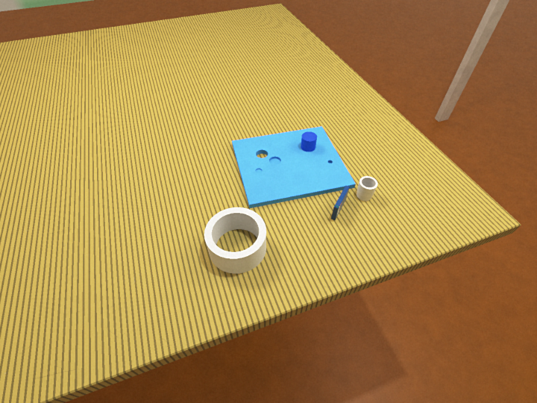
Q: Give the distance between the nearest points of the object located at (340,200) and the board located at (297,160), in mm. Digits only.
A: 18
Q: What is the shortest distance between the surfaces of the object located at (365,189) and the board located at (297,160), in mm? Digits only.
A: 9
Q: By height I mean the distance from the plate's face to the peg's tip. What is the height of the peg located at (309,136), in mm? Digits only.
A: 29
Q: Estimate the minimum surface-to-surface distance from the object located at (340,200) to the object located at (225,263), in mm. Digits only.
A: 128
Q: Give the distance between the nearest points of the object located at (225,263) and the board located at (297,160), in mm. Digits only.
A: 38
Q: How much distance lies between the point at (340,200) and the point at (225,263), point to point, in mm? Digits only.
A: 228
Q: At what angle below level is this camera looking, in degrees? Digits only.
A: 50
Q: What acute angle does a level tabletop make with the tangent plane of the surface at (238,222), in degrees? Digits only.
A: 90
